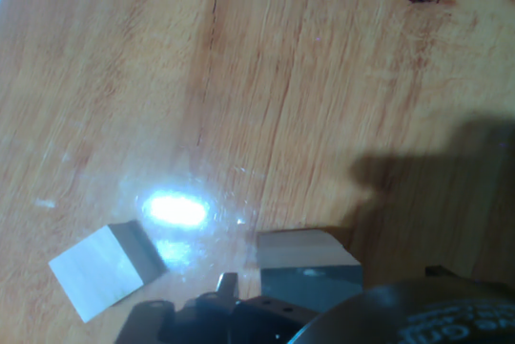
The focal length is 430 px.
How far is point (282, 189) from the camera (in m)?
0.35
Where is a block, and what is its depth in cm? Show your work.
Position in the image: (113, 263)
Edge pixels: (65, 293), (149, 240)
Apparent size = √((149 − 65)² + (293 − 240)²) = 99 px
Real size ≈ 7.3 cm
Distance from the camera = focal length × real size ÷ apparent size = 430 × 7.3 ÷ 99 = 31.7 cm
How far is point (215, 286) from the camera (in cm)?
35.1
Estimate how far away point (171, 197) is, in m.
0.35
